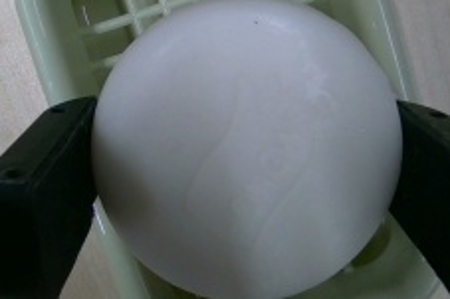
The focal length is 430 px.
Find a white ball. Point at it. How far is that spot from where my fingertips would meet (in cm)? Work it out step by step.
Where the fingertips would meet: pixel (231, 117), depth ≈ 11.2 cm
White ball: pixel (248, 137), depth ≈ 7.5 cm
Forward = object depth − fingertip depth = 7.5 − 11.2 = -3.7 cm
Right of the fingertips ≈ 0.0 cm
Down from the fingertips ≈ 0.1 cm
Total distance = √(forward² + right² + down²) = √((-3.7)² + 0.0² + 0.1²) = 3.7 cm
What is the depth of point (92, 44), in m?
0.116
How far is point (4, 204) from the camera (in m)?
0.065
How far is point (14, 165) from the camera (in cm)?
6.9
